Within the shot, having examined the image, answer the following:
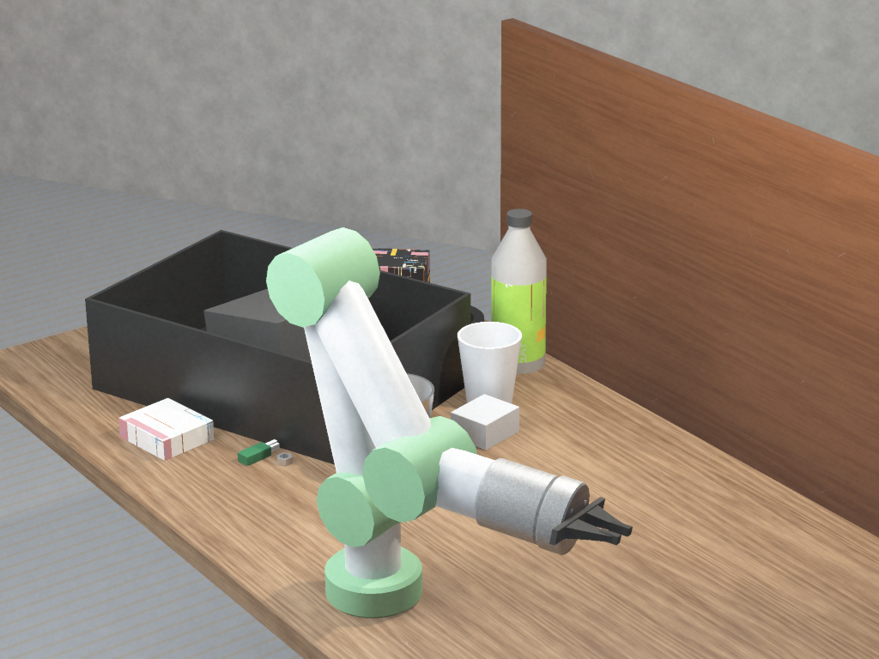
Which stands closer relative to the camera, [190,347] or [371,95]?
[190,347]

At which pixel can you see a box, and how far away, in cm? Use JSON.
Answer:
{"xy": [487, 420], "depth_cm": 250.6}

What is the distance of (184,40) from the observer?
5.347 metres

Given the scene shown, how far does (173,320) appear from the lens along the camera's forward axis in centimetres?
276.2

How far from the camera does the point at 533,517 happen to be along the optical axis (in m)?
1.980

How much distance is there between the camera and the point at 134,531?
4.021 metres

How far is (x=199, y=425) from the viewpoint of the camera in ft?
8.256

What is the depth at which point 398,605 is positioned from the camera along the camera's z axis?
2184 millimetres

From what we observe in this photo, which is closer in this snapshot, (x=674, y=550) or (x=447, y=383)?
(x=674, y=550)

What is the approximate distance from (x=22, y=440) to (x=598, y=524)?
8.347 feet

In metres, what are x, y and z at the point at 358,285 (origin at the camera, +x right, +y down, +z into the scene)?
(-0.078, -0.042, 2.101)

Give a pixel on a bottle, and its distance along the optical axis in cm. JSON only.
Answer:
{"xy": [521, 288], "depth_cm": 264.6}

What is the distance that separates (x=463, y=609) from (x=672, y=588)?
0.217m

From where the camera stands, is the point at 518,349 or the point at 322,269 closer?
the point at 322,269

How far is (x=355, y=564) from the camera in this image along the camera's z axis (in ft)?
7.173

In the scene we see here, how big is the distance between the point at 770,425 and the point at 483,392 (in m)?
0.447

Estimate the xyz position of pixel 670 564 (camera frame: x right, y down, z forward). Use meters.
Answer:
(0.240, 0.244, 2.278)

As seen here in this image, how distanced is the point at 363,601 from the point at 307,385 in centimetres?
36.1

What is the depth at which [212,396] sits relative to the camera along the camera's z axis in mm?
2552
